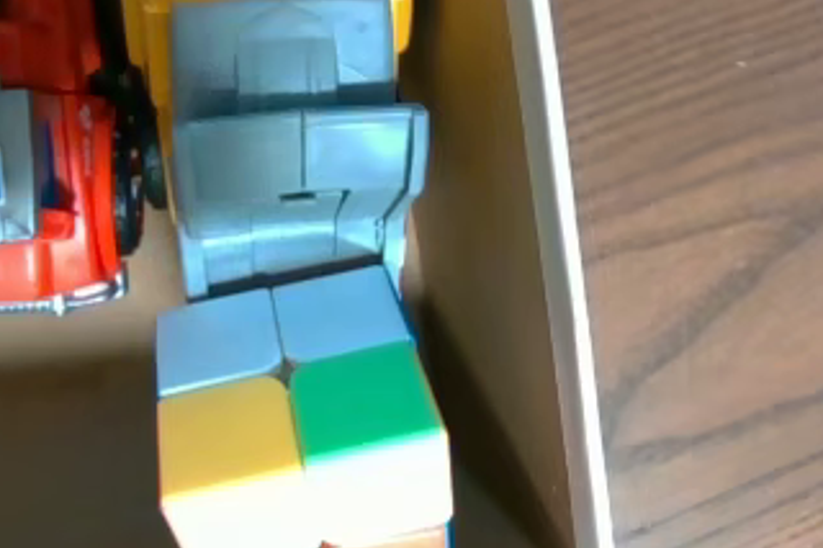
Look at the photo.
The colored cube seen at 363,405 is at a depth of 0.134 m.
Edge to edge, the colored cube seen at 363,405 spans 0.022 m.
